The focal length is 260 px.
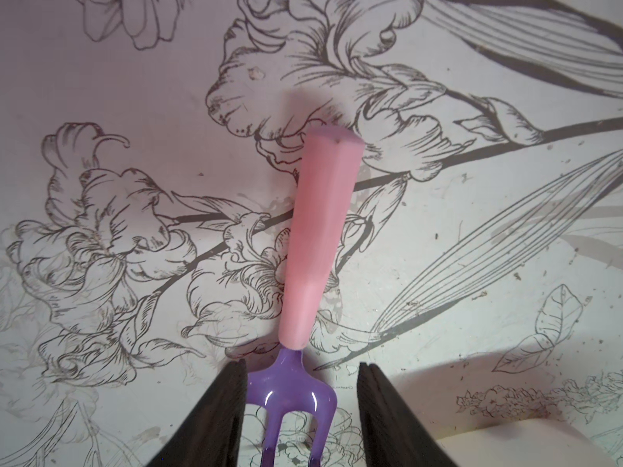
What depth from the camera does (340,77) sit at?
11.4cm

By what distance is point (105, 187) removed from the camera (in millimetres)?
120

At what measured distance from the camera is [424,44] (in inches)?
4.44

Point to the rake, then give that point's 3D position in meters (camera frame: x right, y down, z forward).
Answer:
(317, 243), at (0.002, 0.004, 0.116)

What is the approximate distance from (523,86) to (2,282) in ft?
0.889

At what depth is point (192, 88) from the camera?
0.362 feet

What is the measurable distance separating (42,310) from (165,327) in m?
0.064

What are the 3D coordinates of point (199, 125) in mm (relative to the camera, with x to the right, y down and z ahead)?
(-50, -46, 115)

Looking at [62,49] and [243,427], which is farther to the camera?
[243,427]

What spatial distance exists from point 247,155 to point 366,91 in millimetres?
60

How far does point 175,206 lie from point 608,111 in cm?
21.3

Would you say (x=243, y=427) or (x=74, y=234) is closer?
(x=74, y=234)

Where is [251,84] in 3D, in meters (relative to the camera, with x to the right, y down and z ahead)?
(-0.026, -0.060, 0.112)

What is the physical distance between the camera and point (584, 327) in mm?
171

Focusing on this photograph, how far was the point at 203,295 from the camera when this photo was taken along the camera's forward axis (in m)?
0.142

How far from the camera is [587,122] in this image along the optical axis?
13.0 cm

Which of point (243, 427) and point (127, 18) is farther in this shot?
point (243, 427)

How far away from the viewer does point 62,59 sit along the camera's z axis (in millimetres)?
102
